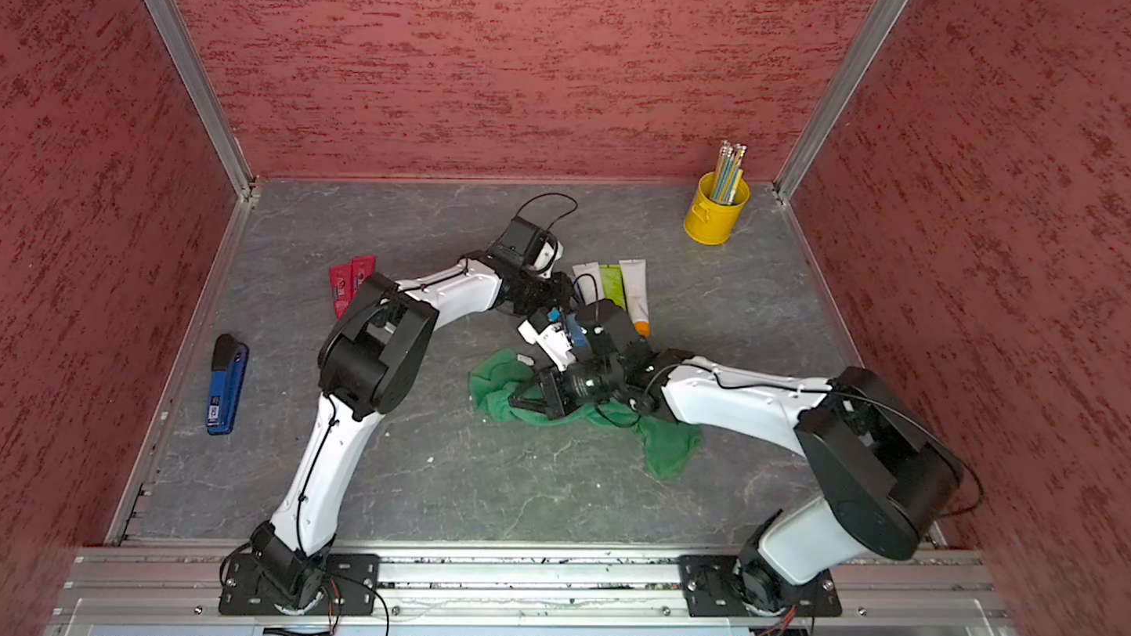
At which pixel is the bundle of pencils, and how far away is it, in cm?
(732, 156), 105.4 cm
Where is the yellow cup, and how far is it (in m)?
(709, 222), 1.081 m
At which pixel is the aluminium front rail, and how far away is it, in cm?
(916, 585), 77.1 cm
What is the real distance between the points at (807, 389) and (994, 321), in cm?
45.7
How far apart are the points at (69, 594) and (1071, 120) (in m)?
1.38
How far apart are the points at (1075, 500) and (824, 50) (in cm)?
74.5
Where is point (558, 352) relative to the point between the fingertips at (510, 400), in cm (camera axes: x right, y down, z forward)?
6.7, -7.9, -4.0
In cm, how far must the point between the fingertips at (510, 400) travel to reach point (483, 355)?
14.8
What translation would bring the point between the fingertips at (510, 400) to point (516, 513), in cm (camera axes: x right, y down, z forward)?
0.8, 15.5, -2.5
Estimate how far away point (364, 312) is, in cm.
61.3
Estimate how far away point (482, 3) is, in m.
0.94
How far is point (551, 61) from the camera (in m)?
1.03
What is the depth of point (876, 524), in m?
0.45
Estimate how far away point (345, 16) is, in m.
0.96
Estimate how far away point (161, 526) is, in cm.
80.2
